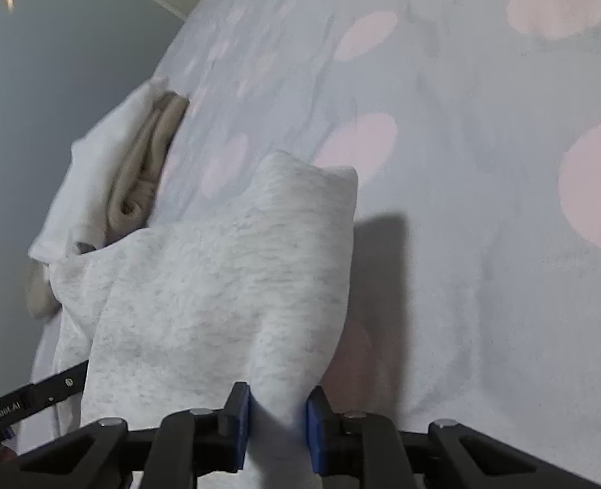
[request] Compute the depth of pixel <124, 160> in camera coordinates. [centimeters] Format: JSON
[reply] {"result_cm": 53.6}
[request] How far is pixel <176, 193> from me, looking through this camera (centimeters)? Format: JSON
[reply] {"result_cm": 48.2}
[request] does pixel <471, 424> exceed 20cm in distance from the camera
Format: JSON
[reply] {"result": false}
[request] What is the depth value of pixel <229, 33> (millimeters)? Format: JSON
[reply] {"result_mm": 728}
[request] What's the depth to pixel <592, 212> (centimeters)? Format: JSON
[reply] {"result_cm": 14.2}
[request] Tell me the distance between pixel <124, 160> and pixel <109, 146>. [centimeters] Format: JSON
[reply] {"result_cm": 3.7}
